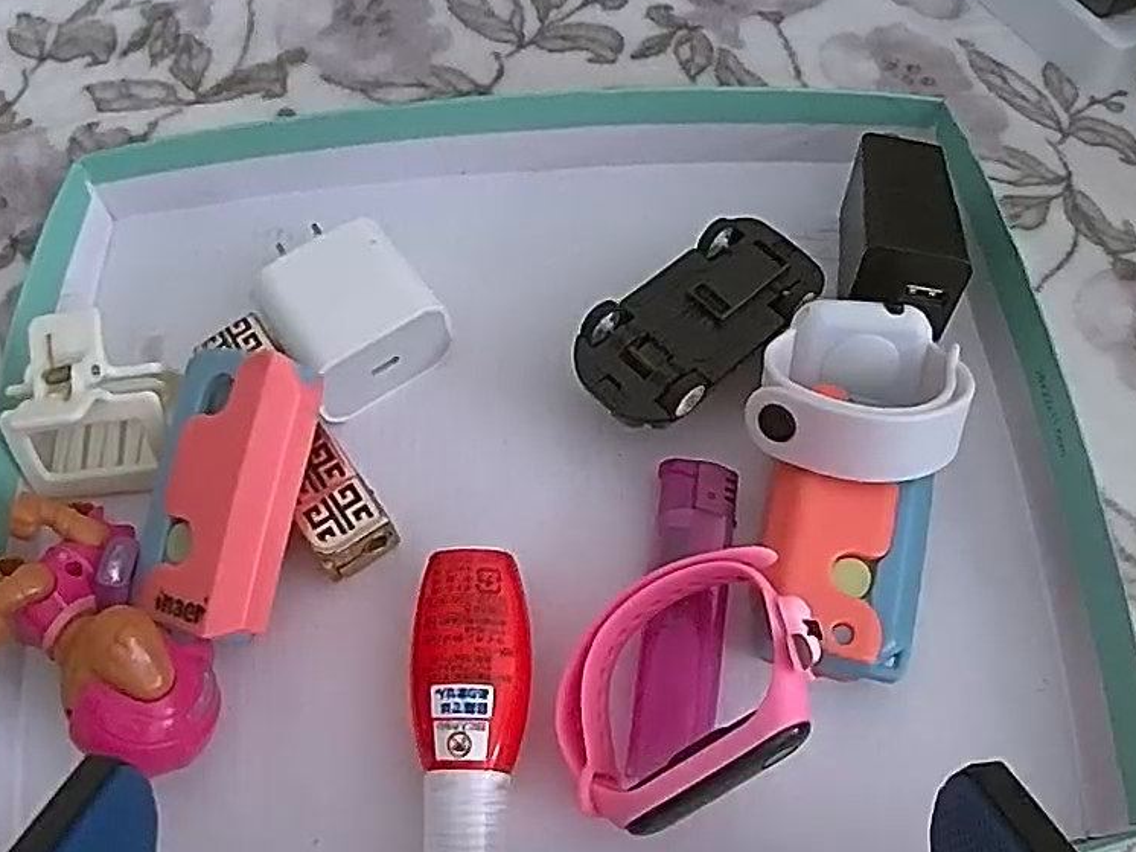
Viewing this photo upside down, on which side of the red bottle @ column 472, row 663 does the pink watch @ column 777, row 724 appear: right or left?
Left.
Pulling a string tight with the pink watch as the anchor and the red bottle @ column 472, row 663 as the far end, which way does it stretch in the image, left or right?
Left.
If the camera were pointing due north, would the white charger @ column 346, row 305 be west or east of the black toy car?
West.
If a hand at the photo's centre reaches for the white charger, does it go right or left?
Left.
